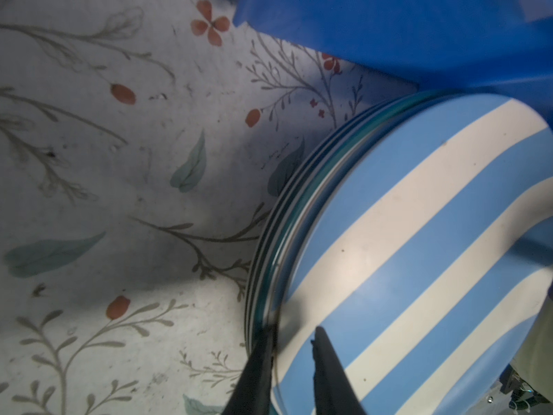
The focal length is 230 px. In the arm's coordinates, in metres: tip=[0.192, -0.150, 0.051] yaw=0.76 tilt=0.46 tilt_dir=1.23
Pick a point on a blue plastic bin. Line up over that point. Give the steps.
Blue plastic bin: at (536, 51)
Spot straight below the gripper: (287, 338)
Error right in the picture: about 0.091 m
Error up in the picture: about 0.103 m
Picture right, in the arm's axes = (cos(yaw), sin(yaw)) = (cos(0.76), sin(0.76)) = (0.725, 0.689)
Picture up, in the arm's axes = (-sin(yaw), cos(yaw)) = (-0.689, 0.725)
Move = error right * picture right + error up * picture up = 0.091 * (0.725, 0.689) + 0.103 * (-0.689, 0.725) = (-0.005, 0.137) m
New position = tip + move = (0.192, -0.150) + (-0.005, 0.137) = (0.187, -0.013) m
Length of the move = sqrt((-0.005)^2 + 0.137^2) = 0.137 m
Already lined up (within 0.02 m)? 0.137 >= 0.02, so no
